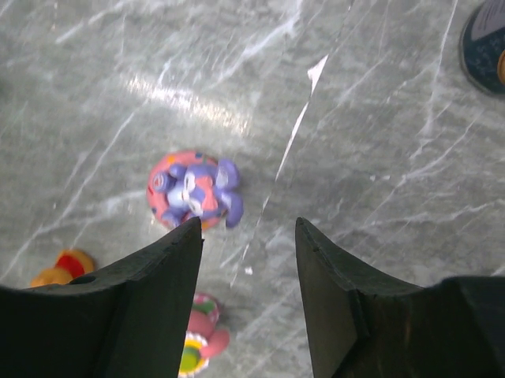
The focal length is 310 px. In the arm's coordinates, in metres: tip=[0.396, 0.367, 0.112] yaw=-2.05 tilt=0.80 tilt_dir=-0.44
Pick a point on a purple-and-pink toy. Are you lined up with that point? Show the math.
Purple-and-pink toy: pixel (190, 185)
Where the gripper would land if lowered vertically: (258, 201)
Gap right in the image ~ -0.040 m
Gap up in the image ~ 0.016 m
Image right, in the arm's axes = (cos(yaw), sin(yaw)) = (cos(-2.05), sin(-2.05)) = (-0.461, -0.887)
Image up, in the arm's axes = (-sin(yaw), cos(yaw)) = (0.887, -0.461)
Move = gap right * image right + gap up * image up = -0.040 * (-0.461, -0.887) + 0.016 * (0.887, -0.461) = (0.033, 0.028) m
Target = tip + move = (0.396, 0.367) + (0.033, 0.028) = (0.429, 0.395) m
Length of the move = sqrt(0.033**2 + 0.028**2) = 0.043 m
Lined up (within 0.02 m)? 0.043 >= 0.02, so no
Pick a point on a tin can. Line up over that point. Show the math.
Tin can: pixel (483, 35)
Where the gripper would land if lowered vertically: (258, 201)
Gap right in the image ~ 0.147 m
Gap up in the image ~ 0.112 m
Image right, in the arm's axes = (cos(yaw), sin(yaw)) = (cos(-2.05), sin(-2.05)) = (-0.461, -0.887)
Image up, in the arm's axes = (-sin(yaw), cos(yaw)) = (0.887, -0.461)
Move = gap right * image right + gap up * image up = 0.147 * (-0.461, -0.887) + 0.112 * (0.887, -0.461) = (0.032, -0.182) m
Target = tip + move = (0.396, 0.367) + (0.032, -0.182) = (0.428, 0.185) m
Length of the move = sqrt(0.032**2 + (-0.182)**2) = 0.185 m
Lined up before the move (within 0.02 m)? 0.185 >= 0.02, so no
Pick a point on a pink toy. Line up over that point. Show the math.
Pink toy: pixel (206, 342)
Where the gripper would land if lowered vertically: (258, 201)
Gap right in the image ~ -0.032 m
Gap up in the image ~ -0.086 m
Image right, in the arm's axes = (cos(yaw), sin(yaw)) = (cos(-2.05), sin(-2.05)) = (-0.461, -0.887)
Image up, in the arm's axes = (-sin(yaw), cos(yaw)) = (0.887, -0.461)
Move = gap right * image right + gap up * image up = -0.032 * (-0.461, -0.887) + (-0.086) * (0.887, -0.461) = (-0.062, 0.068) m
Target = tip + move = (0.396, 0.367) + (-0.062, 0.068) = (0.334, 0.435) m
Length of the move = sqrt((-0.062)**2 + 0.068**2) = 0.092 m
Lined up before the move (within 0.02 m)? 0.092 >= 0.02, so no
